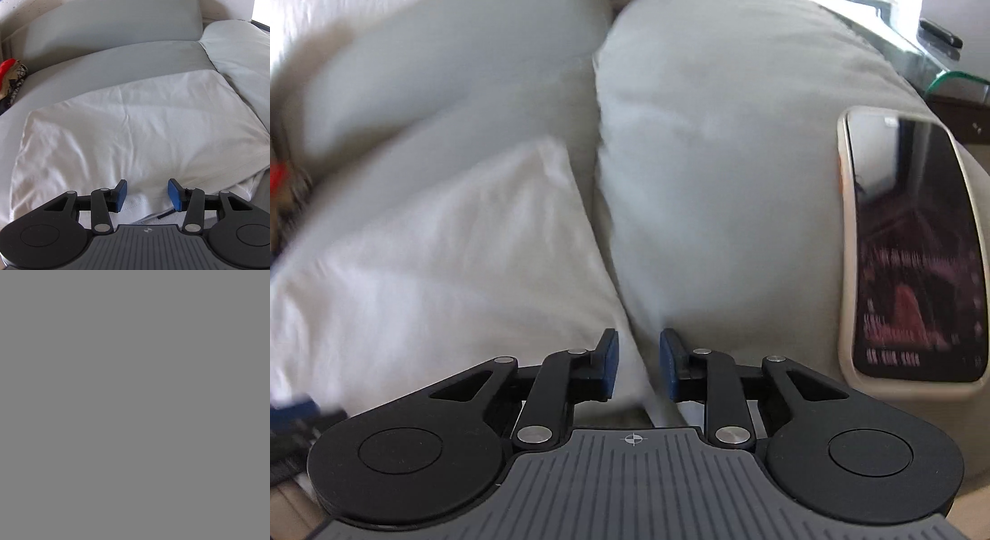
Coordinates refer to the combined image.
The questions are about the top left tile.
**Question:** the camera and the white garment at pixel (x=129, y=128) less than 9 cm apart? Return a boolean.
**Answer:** false

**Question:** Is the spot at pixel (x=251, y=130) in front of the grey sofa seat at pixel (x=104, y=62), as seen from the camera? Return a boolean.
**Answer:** true

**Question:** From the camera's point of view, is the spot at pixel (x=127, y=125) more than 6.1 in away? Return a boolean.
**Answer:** true

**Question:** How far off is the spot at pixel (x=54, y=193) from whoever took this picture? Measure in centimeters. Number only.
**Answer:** 16.3

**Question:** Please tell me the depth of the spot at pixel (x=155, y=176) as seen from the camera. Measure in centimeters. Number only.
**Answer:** 16.5

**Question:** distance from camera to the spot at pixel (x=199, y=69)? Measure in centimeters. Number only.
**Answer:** 33.0

